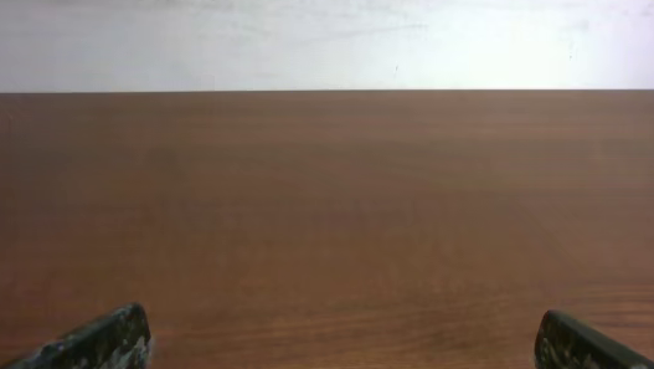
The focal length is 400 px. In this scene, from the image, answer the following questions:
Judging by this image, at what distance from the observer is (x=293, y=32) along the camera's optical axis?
21.83 inches

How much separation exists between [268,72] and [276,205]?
271 mm

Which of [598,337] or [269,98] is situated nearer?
[598,337]

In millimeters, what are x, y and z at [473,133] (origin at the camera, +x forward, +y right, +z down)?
(500, 186, -64)

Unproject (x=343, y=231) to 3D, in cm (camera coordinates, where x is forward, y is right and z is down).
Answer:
(35.7, 1.5, 4.2)

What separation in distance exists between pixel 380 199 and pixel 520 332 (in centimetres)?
17.1

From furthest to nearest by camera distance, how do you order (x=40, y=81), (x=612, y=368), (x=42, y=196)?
1. (x=40, y=81)
2. (x=42, y=196)
3. (x=612, y=368)

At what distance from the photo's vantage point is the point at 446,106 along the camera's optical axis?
1.846 feet

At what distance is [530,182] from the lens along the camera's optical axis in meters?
0.415

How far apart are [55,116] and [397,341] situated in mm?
516

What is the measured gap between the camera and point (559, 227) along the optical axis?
35.7 cm

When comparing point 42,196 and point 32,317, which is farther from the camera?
point 42,196

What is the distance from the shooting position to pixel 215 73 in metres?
0.584

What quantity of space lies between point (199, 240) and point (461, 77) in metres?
0.451

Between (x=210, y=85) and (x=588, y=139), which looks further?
(x=210, y=85)

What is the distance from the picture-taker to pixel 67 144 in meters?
0.477

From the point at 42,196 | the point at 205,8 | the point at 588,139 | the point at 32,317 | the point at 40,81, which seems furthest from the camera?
the point at 40,81

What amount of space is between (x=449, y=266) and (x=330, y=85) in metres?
0.363

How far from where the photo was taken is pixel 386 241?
0.346m

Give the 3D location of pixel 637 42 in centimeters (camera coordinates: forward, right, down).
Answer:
(57.5, 46.8, -21.4)

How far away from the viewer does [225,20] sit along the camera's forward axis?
54.3 centimetres

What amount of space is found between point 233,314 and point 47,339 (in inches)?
4.70

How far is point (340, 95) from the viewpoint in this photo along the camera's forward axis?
591 millimetres
